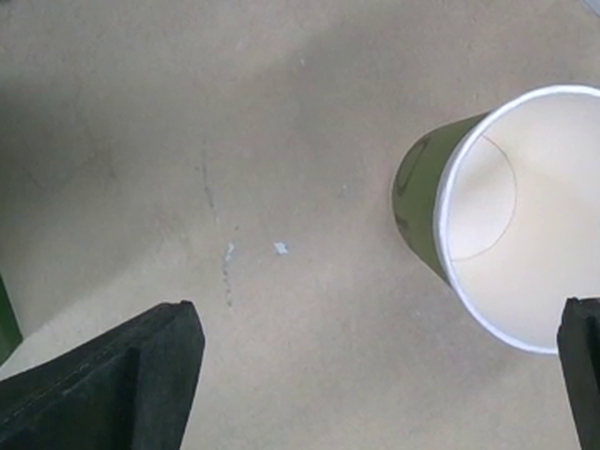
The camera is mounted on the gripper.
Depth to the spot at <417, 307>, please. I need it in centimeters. It's about 33.4 cm away.
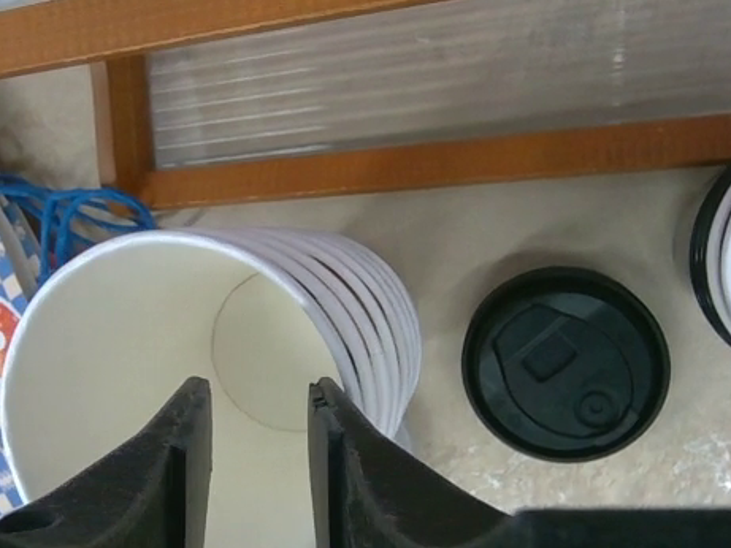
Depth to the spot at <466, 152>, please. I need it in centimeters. It's about 33.1 cm away.
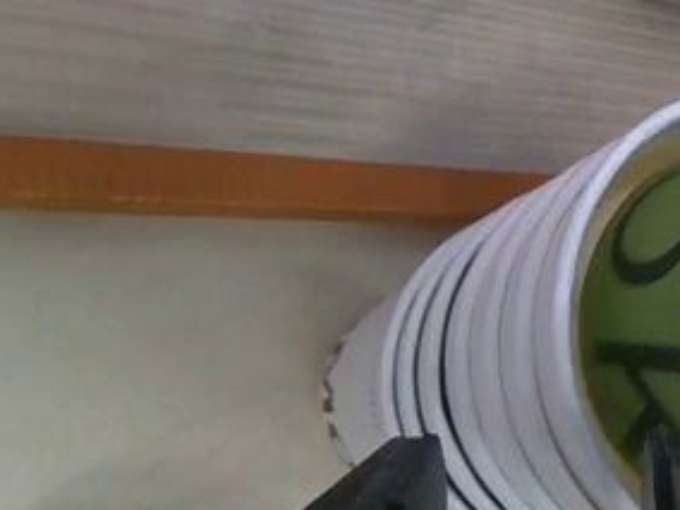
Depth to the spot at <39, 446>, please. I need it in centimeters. It's about 31.7 cm away.
